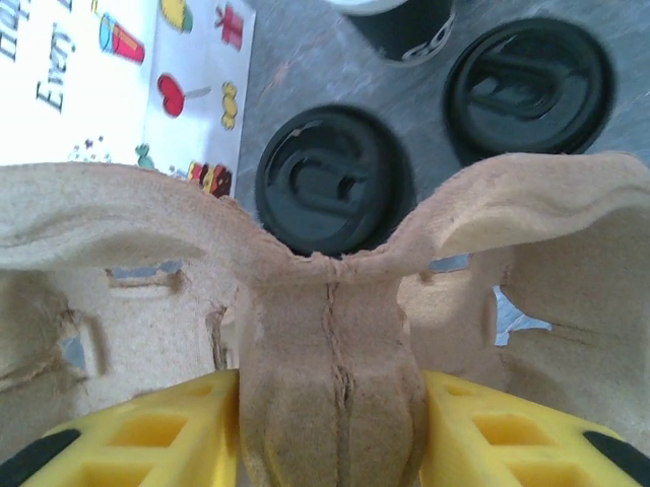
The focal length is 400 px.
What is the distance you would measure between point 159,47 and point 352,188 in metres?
0.19

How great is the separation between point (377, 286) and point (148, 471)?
1.84 inches

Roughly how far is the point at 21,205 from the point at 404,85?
0.947 ft

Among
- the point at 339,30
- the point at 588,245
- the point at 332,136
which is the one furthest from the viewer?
the point at 339,30

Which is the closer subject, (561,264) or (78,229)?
(78,229)

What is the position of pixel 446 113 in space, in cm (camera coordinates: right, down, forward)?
(7.0, -7.6, 23.5)

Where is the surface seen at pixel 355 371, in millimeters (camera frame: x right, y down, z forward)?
(5, 24, 72)

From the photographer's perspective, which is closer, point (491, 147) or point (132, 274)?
point (132, 274)

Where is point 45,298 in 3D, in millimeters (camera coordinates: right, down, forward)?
(-75, 16, 104)

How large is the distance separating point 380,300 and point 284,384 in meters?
0.02

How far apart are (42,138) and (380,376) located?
228 millimetres

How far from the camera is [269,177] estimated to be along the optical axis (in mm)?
212

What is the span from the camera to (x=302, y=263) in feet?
0.24

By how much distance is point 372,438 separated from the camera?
0.238 ft

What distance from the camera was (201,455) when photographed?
62 mm

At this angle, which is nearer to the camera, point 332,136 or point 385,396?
point 385,396

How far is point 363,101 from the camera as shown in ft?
1.06

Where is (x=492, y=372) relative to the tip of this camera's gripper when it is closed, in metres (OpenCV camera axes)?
(0.048, 0.004, 0.024)

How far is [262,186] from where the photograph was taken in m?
0.21

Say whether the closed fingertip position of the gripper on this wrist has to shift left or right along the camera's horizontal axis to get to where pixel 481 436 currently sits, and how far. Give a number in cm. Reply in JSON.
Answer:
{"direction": "right", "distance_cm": 2.4}

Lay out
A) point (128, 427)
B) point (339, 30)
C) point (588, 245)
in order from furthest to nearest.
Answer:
point (339, 30) → point (588, 245) → point (128, 427)

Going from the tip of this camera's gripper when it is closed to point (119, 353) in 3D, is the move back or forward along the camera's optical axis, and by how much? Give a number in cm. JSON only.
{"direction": "forward", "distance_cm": 1.9}

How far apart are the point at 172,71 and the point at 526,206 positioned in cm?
28.1

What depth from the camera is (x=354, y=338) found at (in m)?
0.07

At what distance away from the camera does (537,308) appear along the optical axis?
0.12 m

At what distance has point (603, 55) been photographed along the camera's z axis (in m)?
0.20

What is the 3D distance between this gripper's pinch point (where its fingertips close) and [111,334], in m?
0.07
